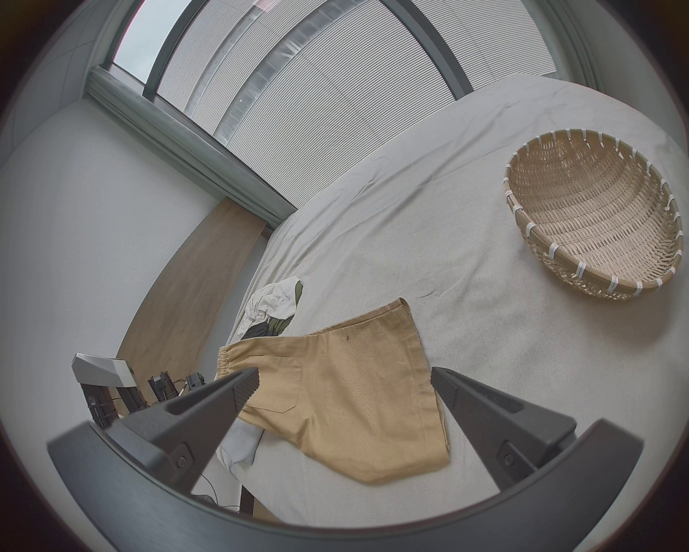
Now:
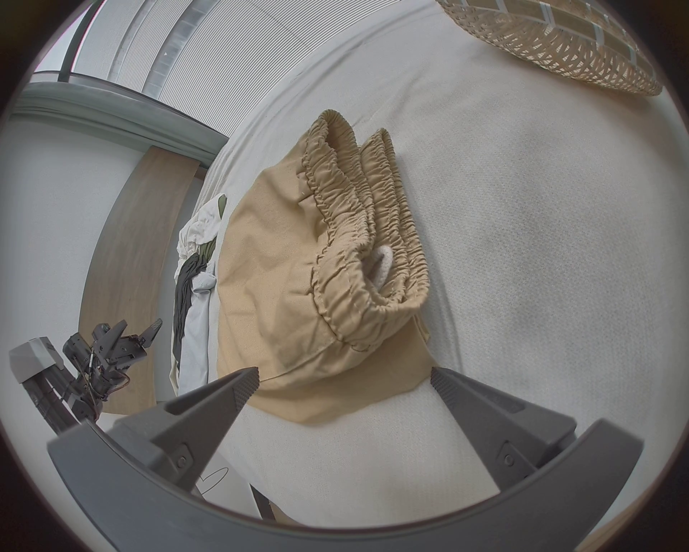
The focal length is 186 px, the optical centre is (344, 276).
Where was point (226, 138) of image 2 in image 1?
[294, 208]
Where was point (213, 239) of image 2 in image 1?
[287, 319]
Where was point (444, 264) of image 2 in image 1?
hidden
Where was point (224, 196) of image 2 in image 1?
[300, 284]
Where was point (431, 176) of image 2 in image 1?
[471, 362]
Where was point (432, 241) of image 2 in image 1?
hidden
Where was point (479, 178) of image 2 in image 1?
[495, 371]
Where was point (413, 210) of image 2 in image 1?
hidden
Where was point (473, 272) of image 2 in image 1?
hidden
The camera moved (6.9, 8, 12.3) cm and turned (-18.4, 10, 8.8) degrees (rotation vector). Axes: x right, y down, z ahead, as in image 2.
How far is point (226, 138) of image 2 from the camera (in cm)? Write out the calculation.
In image 1: (294, 208)
Lens distortion: too large to triangulate
Depth ≈ 90.2 cm
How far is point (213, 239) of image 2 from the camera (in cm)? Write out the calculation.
In image 1: (287, 319)
Lens distortion: too large to triangulate
Depth ≈ 40.9 cm
